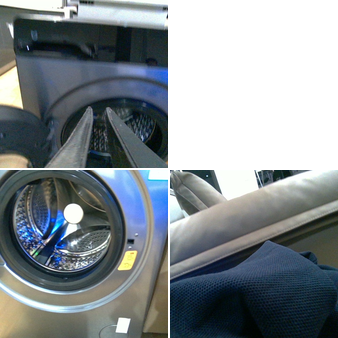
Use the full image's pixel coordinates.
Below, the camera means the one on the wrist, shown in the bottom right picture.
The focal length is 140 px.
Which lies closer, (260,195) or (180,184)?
(260,195)

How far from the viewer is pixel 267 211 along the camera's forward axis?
0.260 m

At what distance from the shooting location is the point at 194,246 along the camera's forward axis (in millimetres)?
258

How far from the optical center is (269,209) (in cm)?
26.1

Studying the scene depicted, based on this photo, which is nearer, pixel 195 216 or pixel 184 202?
pixel 195 216

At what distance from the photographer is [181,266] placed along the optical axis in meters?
0.253

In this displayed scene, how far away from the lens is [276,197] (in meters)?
0.271

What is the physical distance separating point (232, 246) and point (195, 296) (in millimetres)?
194

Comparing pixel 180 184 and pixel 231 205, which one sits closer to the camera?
pixel 231 205

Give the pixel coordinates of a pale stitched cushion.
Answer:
(237, 230)

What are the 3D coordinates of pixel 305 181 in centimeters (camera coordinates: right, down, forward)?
(10.3, -14.6, 28.8)

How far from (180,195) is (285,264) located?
651 millimetres

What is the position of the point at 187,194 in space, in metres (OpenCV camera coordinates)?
(-0.282, -0.253, 0.573)

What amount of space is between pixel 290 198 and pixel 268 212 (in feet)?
0.169

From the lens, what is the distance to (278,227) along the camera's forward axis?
0.252 metres

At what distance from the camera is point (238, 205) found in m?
0.270

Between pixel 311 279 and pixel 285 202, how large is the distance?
0.231 m

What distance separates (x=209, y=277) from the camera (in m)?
0.063
